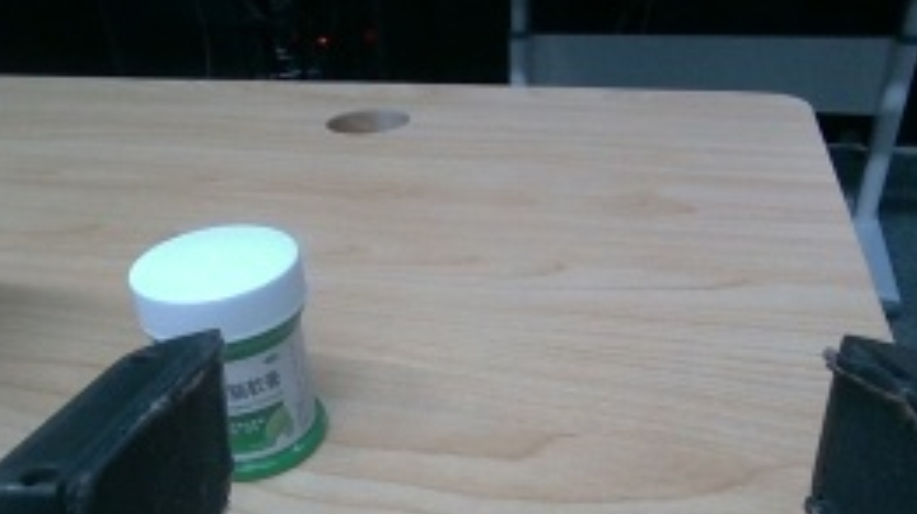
Operator: the white lid at pixel [215, 281], width
Reply in plain English.
Robot: 37 mm
Operator: depth of the white lid at pixel [215, 281]
Reply in plain English.
Robot: The camera is 174 mm from the white lid at pixel [215, 281].
